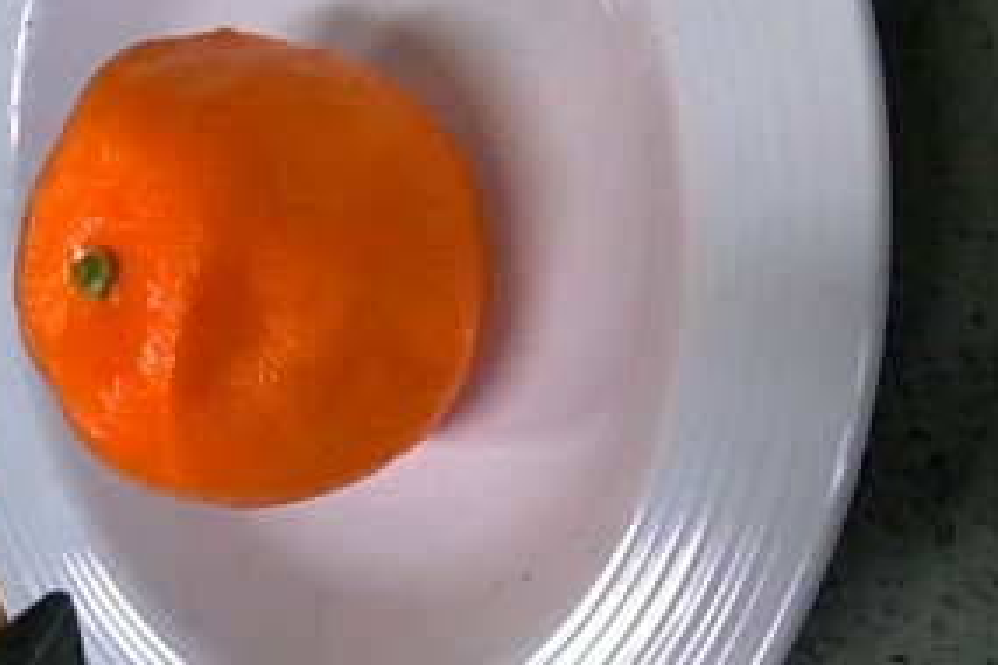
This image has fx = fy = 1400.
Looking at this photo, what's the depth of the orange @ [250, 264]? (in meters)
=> Depth: 0.185 m.
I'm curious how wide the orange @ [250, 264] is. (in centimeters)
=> I'd estimate 6.8 cm.
